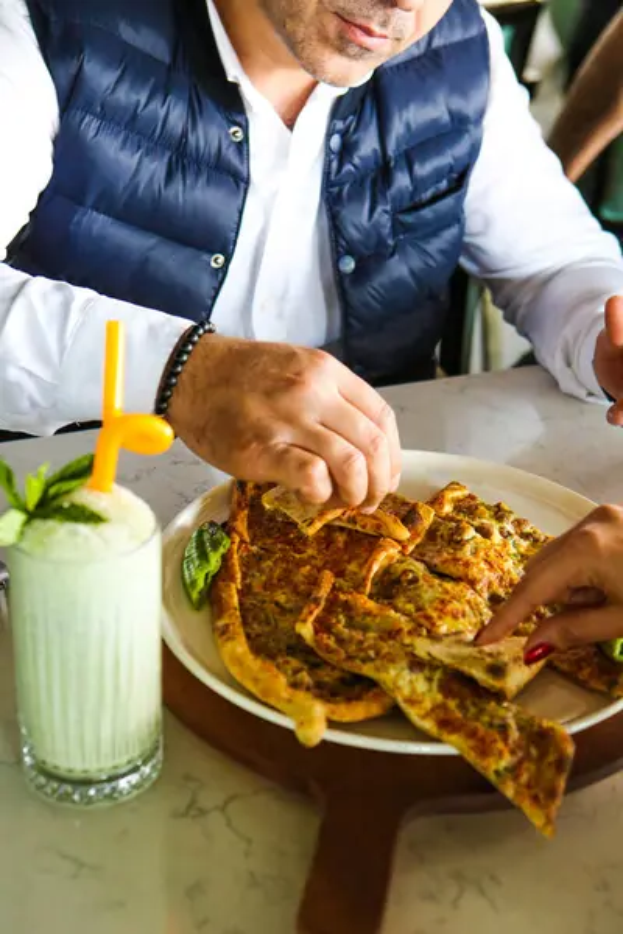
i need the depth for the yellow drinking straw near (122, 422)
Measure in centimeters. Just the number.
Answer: 72.4
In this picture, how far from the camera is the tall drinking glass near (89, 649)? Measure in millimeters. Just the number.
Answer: 737
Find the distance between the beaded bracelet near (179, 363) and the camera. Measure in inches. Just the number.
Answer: 37.9
